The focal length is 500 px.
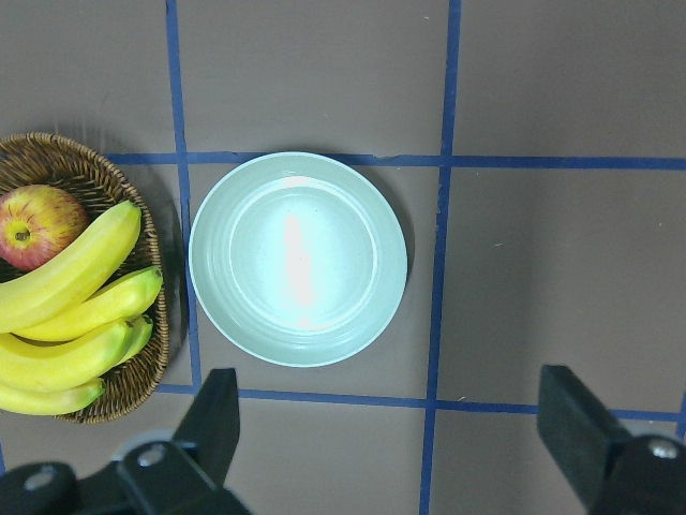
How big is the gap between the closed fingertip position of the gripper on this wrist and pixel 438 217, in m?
0.308

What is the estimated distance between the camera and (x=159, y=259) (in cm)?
44.5

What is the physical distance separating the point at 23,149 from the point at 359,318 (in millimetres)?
334

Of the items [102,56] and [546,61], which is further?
[102,56]

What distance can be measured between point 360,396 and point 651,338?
27.7cm

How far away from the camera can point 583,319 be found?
0.461 m

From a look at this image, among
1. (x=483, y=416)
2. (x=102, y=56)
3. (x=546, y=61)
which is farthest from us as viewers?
(x=483, y=416)

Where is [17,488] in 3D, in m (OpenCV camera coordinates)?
(-0.060, 0.042, 0.090)

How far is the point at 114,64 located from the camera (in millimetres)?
446

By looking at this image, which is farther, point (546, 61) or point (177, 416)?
point (177, 416)

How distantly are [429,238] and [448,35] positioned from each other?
0.563 feet

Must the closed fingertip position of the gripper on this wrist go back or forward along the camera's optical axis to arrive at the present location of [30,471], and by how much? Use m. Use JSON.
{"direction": "back", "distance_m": 0.066}

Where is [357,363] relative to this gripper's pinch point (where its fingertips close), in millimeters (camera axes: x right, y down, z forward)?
(-5, 67, 334)

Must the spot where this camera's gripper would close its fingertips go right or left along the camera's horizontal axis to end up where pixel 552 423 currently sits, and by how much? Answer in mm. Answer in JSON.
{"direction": "right", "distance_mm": 43}

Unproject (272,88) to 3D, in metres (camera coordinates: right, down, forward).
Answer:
(-0.069, -0.146, 0.438)

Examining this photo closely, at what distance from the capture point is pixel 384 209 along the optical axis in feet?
1.427

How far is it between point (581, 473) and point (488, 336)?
36.5cm

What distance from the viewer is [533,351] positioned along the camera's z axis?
0.473 m

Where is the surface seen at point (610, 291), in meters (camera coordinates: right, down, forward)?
(0.234, 0.032, 0.452)

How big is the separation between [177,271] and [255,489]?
25.2 cm

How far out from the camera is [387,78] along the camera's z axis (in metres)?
0.427

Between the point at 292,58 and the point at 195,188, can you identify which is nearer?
the point at 292,58

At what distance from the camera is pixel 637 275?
1.464 ft

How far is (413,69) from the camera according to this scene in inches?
16.65

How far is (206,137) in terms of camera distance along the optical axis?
0.454 meters

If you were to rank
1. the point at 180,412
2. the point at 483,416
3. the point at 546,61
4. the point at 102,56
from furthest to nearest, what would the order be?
the point at 180,412
the point at 483,416
the point at 102,56
the point at 546,61

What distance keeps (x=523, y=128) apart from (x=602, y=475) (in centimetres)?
36.7
